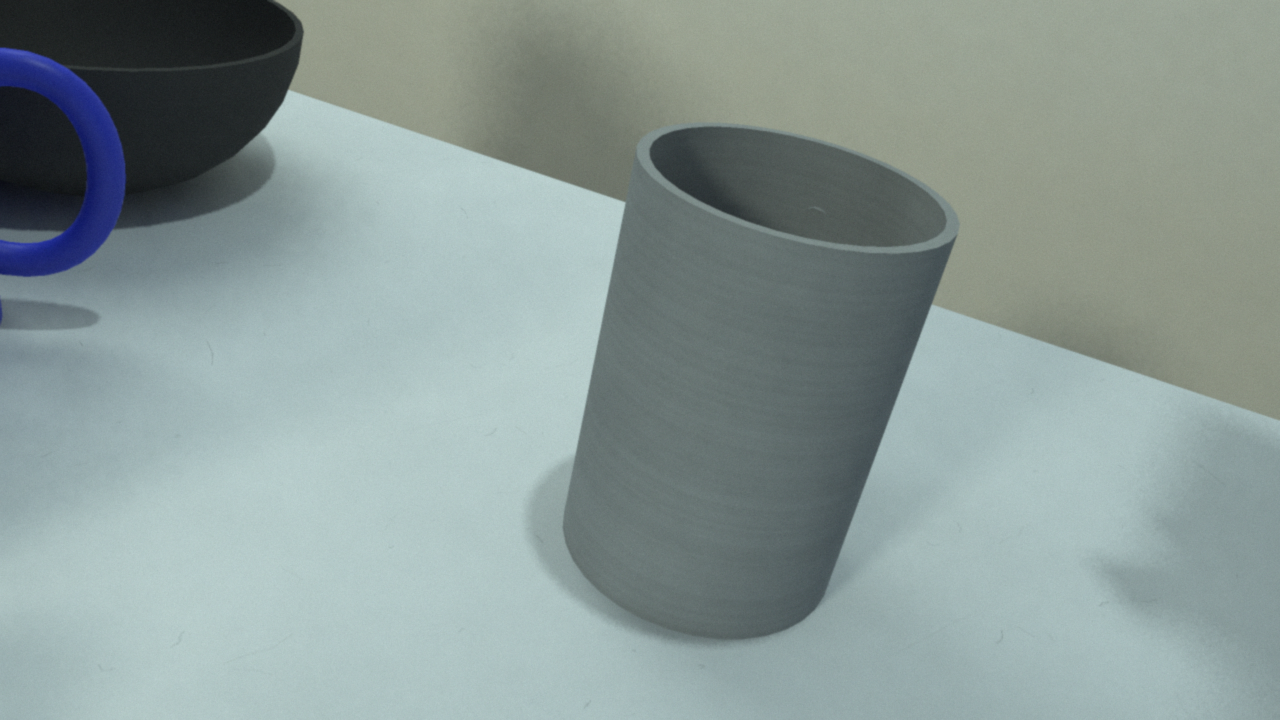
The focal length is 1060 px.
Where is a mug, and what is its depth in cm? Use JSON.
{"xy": [746, 371], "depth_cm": 22.7}
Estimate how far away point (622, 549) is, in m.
0.262
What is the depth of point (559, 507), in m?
0.298
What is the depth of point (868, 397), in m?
0.238
